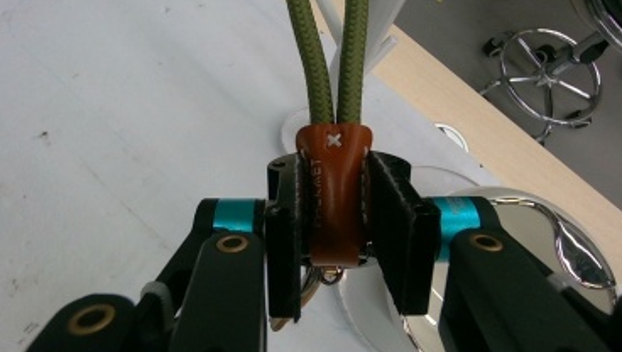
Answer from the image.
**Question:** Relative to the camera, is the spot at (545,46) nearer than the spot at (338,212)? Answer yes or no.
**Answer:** No

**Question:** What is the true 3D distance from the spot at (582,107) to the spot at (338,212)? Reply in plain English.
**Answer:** It's about 137.0 cm.

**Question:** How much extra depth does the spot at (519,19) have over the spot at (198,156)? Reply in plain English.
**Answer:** The spot at (519,19) is 96.3 cm farther back.

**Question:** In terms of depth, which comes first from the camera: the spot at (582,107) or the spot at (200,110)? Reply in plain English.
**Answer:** It looks like the spot at (200,110) is nearer.

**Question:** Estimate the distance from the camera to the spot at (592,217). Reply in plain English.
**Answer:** Somewhere near 38.2 cm.

